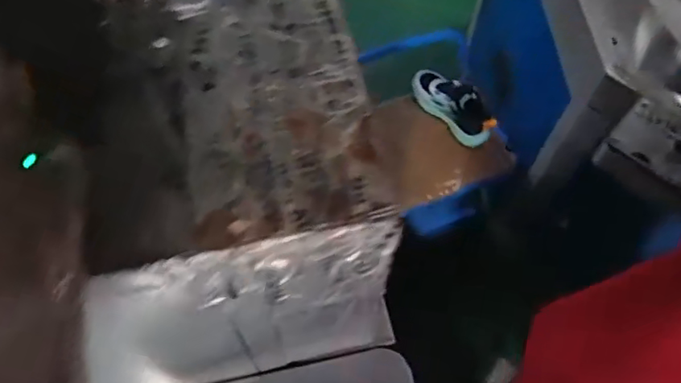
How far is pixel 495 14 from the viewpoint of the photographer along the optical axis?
1.220 metres

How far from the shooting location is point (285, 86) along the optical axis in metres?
0.527

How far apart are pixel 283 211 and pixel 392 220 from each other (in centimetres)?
8.8

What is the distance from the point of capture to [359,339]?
2.659ft

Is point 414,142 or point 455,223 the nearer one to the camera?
point 414,142

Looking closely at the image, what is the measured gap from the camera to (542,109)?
1371mm

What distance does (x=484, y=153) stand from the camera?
125.5cm

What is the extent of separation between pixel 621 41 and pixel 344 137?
2.591 ft

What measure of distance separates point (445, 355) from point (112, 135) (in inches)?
56.51

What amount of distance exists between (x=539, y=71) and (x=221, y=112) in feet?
3.301

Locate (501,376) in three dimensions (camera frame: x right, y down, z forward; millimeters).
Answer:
(429, 495, 1527)

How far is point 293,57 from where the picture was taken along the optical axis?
0.542 metres

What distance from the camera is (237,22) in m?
0.560

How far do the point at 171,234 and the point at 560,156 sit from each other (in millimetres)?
852

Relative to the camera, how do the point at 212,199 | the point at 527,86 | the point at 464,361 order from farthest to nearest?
1. the point at 464,361
2. the point at 527,86
3. the point at 212,199

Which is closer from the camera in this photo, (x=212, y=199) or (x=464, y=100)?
(x=212, y=199)

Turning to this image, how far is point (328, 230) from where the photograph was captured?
1.482 ft

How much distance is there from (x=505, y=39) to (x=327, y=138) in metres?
0.911

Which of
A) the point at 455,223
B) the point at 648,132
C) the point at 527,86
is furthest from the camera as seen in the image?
the point at 455,223

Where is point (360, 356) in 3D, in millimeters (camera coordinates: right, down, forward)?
(27, 230, 798)

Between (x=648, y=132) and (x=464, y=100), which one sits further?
(x=464, y=100)

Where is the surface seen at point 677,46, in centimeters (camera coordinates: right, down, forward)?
(62.6, -27.0, 106.2)

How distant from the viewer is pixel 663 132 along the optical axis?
0.842 metres
